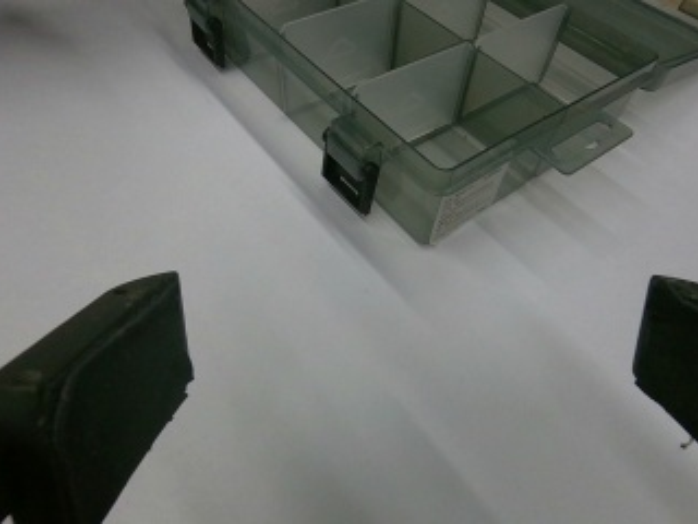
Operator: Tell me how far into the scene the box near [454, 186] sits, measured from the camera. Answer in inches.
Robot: 6.0 inches.
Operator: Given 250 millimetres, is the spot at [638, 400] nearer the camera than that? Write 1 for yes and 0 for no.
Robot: 1
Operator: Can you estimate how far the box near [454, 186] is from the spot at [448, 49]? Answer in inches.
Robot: 2.6 inches.
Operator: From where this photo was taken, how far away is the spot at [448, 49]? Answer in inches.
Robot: 7.2 inches.
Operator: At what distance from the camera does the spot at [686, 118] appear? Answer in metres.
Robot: 0.236 metres.
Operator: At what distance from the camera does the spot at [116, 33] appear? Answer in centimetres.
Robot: 25.8 centimetres.
